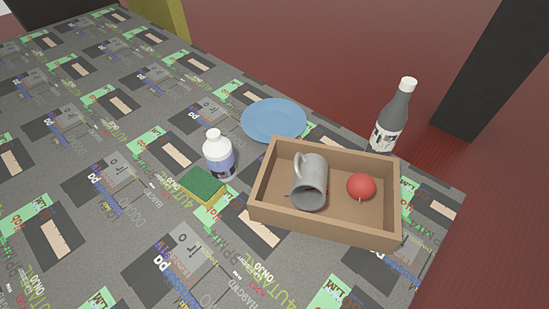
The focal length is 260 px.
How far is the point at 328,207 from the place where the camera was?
0.604 meters

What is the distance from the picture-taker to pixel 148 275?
1.704 feet

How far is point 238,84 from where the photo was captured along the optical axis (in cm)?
91.2

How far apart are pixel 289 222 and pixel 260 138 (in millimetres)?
268

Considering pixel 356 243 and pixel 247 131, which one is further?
pixel 247 131

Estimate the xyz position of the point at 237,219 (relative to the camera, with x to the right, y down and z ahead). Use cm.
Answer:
(-8.3, 14.7, 59.2)

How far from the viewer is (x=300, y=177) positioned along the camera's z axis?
53.7cm

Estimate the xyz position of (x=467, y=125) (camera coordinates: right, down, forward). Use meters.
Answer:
(1.270, -0.192, 1.731)

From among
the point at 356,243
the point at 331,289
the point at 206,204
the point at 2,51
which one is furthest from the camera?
the point at 2,51

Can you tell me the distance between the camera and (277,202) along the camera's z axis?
614 mm

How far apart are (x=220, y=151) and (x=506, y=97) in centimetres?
173.4

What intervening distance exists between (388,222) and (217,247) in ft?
1.179

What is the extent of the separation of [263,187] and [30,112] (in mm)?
813

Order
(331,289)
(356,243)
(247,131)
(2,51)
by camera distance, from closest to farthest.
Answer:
(331,289) → (356,243) → (247,131) → (2,51)

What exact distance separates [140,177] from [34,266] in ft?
0.859

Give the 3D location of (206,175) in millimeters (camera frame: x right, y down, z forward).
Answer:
(-161, 50, 620)

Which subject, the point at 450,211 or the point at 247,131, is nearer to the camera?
the point at 450,211

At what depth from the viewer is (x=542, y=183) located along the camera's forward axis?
5.205 ft

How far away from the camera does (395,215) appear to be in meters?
0.512

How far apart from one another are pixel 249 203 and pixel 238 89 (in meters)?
0.486

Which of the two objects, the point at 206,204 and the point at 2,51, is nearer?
the point at 206,204

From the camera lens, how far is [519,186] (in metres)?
1.575

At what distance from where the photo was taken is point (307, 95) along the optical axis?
2149 millimetres
